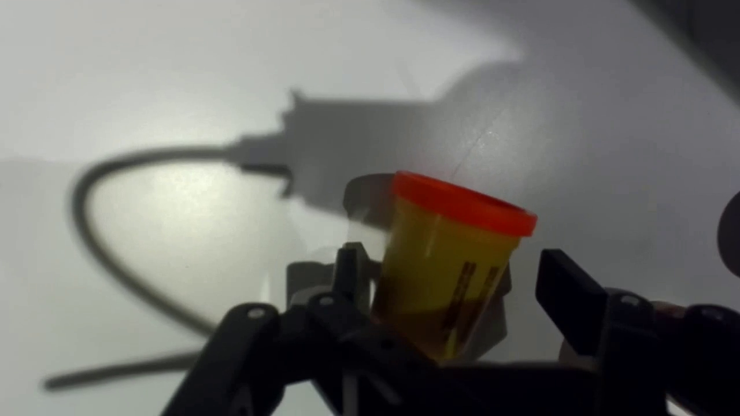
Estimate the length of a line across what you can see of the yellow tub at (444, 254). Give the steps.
Actual span ~ 4.0 cm
Opposite edges: (389, 234), (494, 293)
Span in pixels = sqrt((494 - 389)**2 + (293 - 234)**2) = 120 px
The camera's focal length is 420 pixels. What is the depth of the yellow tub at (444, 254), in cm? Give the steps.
Distance = focal length * actual span / span in pixels = 420 * 4.0 / 120 = 14.0 cm
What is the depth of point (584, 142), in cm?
18.7
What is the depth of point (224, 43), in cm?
15.9
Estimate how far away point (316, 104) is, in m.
0.167
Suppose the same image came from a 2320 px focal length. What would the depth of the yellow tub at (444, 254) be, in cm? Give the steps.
Distance = focal length * actual span / span in pixels = 2320 * 4.0 / 120 = 77.3 cm
